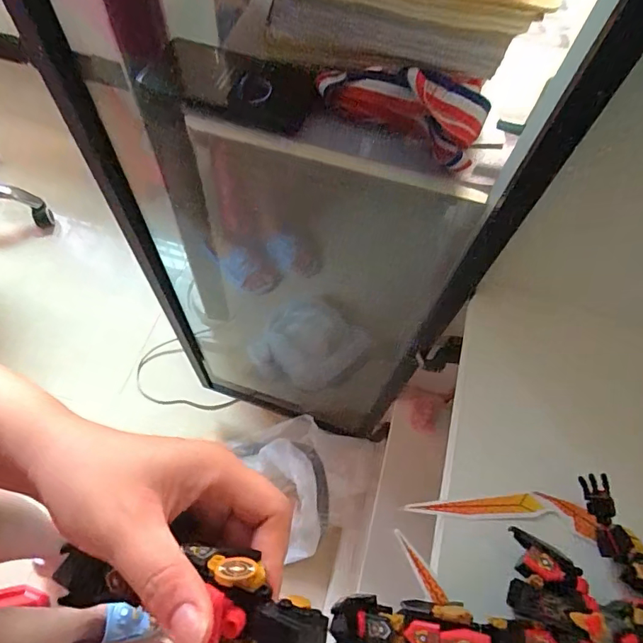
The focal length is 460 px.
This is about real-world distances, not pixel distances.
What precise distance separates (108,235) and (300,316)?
86.6 centimetres

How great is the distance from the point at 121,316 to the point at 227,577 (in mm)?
1689

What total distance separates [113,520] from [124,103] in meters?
0.717

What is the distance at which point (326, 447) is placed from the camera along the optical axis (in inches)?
36.86

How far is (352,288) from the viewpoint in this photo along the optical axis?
105.4 centimetres

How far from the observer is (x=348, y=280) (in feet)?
3.431

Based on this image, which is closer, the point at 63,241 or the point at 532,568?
the point at 532,568

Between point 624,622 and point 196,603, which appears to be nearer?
point 196,603

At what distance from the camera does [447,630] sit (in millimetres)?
265

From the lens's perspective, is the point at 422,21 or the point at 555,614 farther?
the point at 422,21

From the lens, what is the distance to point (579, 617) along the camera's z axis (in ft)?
0.840

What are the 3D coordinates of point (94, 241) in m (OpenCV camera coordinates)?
(-0.800, -0.283, 1.608)

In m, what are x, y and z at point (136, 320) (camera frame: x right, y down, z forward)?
(-0.688, -0.004, 1.696)

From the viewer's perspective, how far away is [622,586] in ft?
0.985

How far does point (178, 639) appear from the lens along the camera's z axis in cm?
14.8

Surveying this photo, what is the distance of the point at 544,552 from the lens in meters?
0.286

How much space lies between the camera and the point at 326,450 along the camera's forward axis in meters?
0.933

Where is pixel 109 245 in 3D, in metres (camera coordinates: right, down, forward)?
(-0.747, -0.268, 1.608)

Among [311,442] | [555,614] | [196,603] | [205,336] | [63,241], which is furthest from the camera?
[63,241]

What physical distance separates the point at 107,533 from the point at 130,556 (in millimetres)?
14

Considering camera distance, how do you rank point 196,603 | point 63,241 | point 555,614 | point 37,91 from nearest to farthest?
point 196,603 → point 555,614 → point 37,91 → point 63,241

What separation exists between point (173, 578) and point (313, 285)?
37.35 inches

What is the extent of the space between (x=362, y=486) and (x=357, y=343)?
1.141 ft
